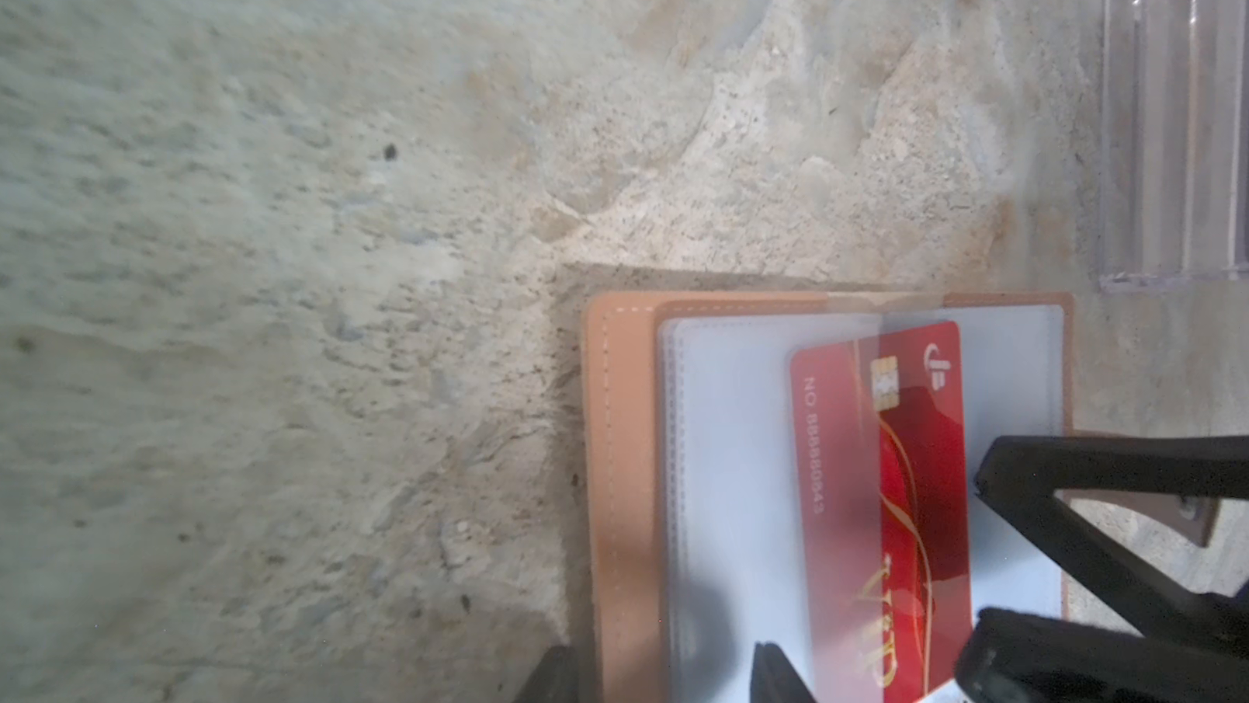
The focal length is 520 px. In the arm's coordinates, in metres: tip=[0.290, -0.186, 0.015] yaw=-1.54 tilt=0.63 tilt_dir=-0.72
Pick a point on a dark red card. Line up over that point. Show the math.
Dark red card: pixel (912, 491)
Spot straight below the gripper: (656, 660)
Offset right in the image ≈ 0.074 m
Offset up in the image ≈ 0.020 m
Image right, in the arm's axes = (cos(yaw), sin(yaw)) = (cos(-1.54), sin(-1.54)) = (0.031, -1.000)
Image up, in the arm's axes = (-sin(yaw), cos(yaw)) = (1.000, 0.031)
Move = offset right × image right + offset up × image up = 0.074 × (0.031, -1.000) + 0.020 × (1.000, 0.031) = (0.022, -0.073) m
New position = tip + move = (0.290, -0.186) + (0.022, -0.073) = (0.312, -0.259) m
Distance to move = √(0.022² + (-0.073)²) = 0.076 m
Already lined up (within 0.02 m)? 0.076 ≥ 0.02, so no
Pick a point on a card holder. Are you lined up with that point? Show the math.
Card holder: pixel (622, 491)
Spot straight below the gripper: (656, 660)
Offset right in the image ≈ -0.007 m
Offset up in the image ≈ 0.030 m
Image right, in the arm's axes = (cos(yaw), sin(yaw)) = (cos(-1.54), sin(-1.54)) = (0.031, -1.000)
Image up, in the arm's axes = (-sin(yaw), cos(yaw)) = (1.000, 0.031)
Move = offset right × image right + offset up × image up = -0.007 × (0.031, -1.000) + 0.030 × (1.000, 0.031) = (0.030, 0.008) m
New position = tip + move = (0.290, -0.186) + (0.030, 0.008) = (0.320, -0.178) m
Distance to move = √(0.030² + 0.008²) = 0.031 m
Lined up (within 0.02 m)? 0.031 ≥ 0.02, so no
